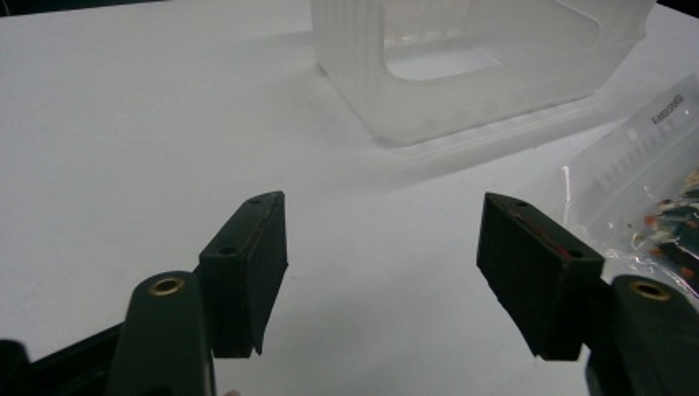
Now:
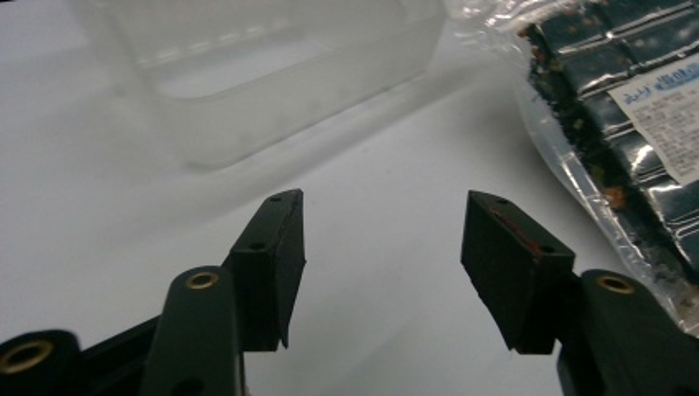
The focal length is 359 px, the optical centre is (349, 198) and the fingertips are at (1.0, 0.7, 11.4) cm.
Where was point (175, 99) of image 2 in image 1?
[396, 78]
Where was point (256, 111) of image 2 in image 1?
[449, 102]
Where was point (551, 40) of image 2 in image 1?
out of view
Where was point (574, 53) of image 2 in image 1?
out of view
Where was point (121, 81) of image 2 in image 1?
[323, 62]
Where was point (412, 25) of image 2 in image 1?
[598, 47]
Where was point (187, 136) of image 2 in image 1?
[391, 113]
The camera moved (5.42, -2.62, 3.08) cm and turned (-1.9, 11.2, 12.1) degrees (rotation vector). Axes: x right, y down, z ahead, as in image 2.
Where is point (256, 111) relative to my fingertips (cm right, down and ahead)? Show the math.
Match in image 1: (449, 102)
Lens distortion: small
Corrected for the turn = (449, 102) rotated by (1.9, -11.2, -12.1) degrees = (355, 81)
Parallax in x = 355 - 256 = 99 px
Pixels from centre = 355 - 349 = 6 px
Depth = (focal length * move right - pixels from centre * move ahead) / parallax = (359 * 5.42 - 6 * 3.08) / 99 = (1945.78 - 18.48) / 99 = 1927.3 / 99 = 19.5 cm
Right of the camera = (x - centre x) * depth / focal length = (256 - 349) * 19.5 / 359 = -5.1 cm
Down from the camera = (y - centre y) * depth / focal length = (111 - 198) * 19.5 / 359 = -4.7 cm
Offset = (right, down, depth) - fingertips = (-5.1, -4.7, 19.5) - (1.0, 0.7, 11.4) = (-6.1, -5.4, 8.1) cm
Between the fingers? no
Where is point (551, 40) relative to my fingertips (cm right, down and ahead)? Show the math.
Match in image 1: out of view, so can't triangulate
Estimated depth ≈ 20.2 cm
Right of the camera ≈ 11.5 cm
Down from the camera ≈ -9.0 cm
Offset = (right, down, depth) - fingertips = (11.5, -9.0, 20.2) - (1.0, 0.7, 11.4) = (10.5, -9.7, 8.8) cm
Between the fingers? no
